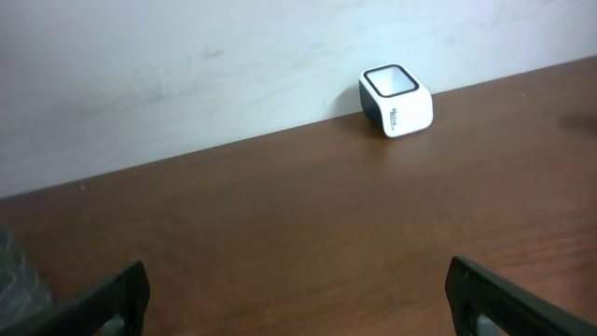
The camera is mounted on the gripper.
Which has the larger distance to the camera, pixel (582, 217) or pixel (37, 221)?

The farther one is pixel (37, 221).

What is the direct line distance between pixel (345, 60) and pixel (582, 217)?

Approximately 42.0 cm.

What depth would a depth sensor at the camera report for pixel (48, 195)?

Somewhere near 56.7 cm.

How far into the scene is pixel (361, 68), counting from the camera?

Around 58.4 cm.

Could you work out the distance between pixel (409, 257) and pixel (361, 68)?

That's roughly 40.1 cm.

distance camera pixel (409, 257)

I'd estimate 29.8 cm.

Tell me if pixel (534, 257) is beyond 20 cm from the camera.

yep

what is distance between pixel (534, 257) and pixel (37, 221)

It's about 68.2 cm.

